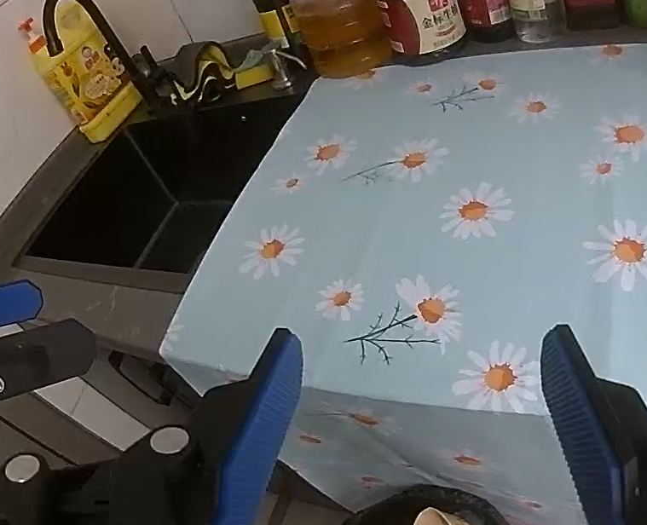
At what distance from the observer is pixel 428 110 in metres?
0.529

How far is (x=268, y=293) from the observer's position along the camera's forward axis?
446 mm

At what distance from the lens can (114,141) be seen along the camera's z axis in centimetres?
85.1

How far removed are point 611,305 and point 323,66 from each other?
0.489m

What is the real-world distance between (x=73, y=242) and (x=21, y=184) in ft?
0.475

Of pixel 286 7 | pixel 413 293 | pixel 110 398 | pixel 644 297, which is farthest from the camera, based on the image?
pixel 110 398

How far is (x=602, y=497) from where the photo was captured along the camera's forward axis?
6.9cm

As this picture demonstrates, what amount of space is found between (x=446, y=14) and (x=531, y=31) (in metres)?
0.103

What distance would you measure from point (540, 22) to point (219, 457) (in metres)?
0.586

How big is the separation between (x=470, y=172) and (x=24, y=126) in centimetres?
74.6

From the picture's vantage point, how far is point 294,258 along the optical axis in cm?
46.2

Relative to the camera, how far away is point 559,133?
16.90 inches

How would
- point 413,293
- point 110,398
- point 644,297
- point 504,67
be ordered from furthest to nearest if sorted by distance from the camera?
point 110,398, point 504,67, point 413,293, point 644,297

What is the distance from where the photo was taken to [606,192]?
365 millimetres

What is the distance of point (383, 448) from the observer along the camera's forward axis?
46.6cm

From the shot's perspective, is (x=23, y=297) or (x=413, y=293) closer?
(x=23, y=297)

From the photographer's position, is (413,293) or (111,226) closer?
(413,293)

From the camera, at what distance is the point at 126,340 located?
0.487 m

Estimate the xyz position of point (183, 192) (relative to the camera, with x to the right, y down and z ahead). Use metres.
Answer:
(-0.261, -0.124, 0.942)

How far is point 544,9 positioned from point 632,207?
0.943 ft

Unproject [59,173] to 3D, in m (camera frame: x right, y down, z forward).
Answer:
(-0.462, -0.139, 0.814)

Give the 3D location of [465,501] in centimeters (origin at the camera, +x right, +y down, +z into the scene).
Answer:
(15.6, 28.8, 56.1)
